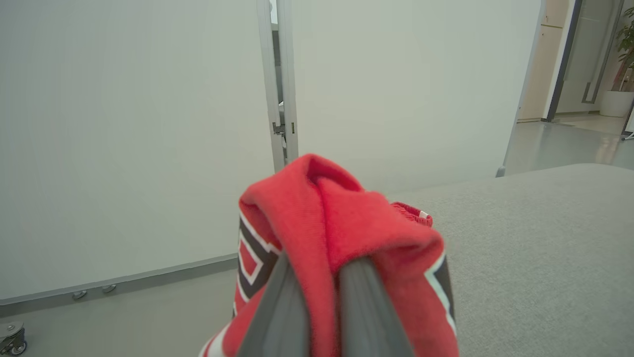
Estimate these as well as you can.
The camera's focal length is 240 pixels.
Which one's nearer, pixel (543, 129) or pixel (425, 117)? Use a full sentence.

Looking at pixel (543, 129) and pixel (425, 117), what sits nearer the lens is pixel (425, 117).

Please compare pixel (157, 225) and pixel (459, 210) and say which is nearer to the camera. Use a full sentence.

Of pixel (459, 210) and pixel (157, 225), the one nearer the lens is pixel (459, 210).

How far is pixel (512, 327) from where the picture was taken? Use a full sentence.

Looking through the camera, pixel (512, 327) is about 23.0 centimeters away.

So how far away from us is pixel (313, 57) in this picture? Use a full sentence.

Relative to the camera, pixel (313, 57) sits at a depth of 65.1 centimeters.

how far away is pixel (512, 327) from pixel (313, 57)
Use a full sentence.

The estimated distance from pixel (512, 327) to pixel (313, 57) is 66.4 centimeters.

Distance of pixel (210, 124) from the lens? Use a full sentence.

The z-distance from the camera to pixel (210, 124) is 63.2 centimeters.

